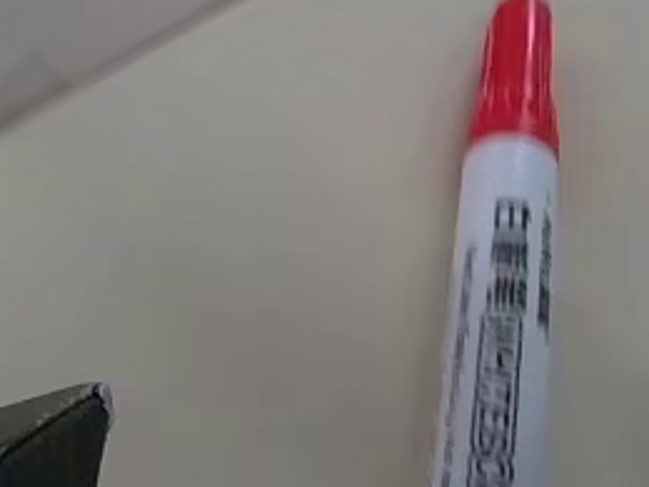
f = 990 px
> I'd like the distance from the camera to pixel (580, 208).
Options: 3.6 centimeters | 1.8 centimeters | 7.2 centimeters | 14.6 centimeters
14.6 centimeters
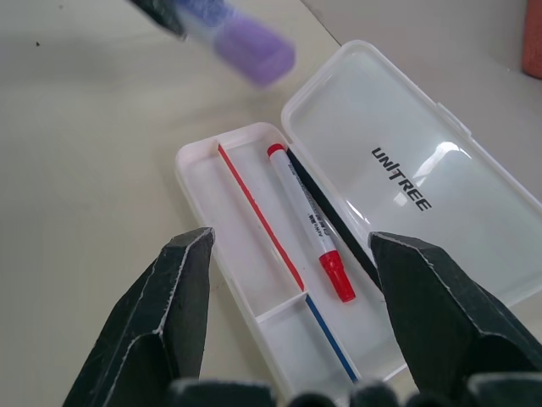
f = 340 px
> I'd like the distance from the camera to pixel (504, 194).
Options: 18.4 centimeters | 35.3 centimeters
18.4 centimeters
